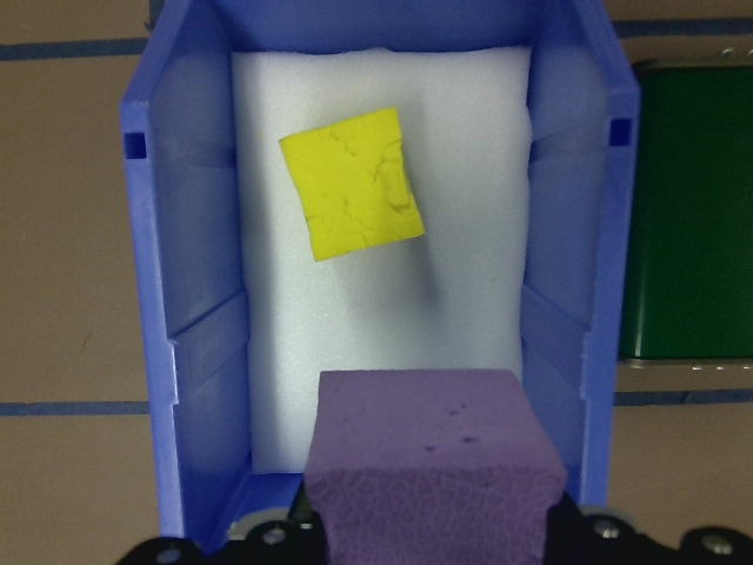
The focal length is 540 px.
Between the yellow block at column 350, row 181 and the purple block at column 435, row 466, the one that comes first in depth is the purple block.
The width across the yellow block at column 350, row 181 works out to 5 centimeters.
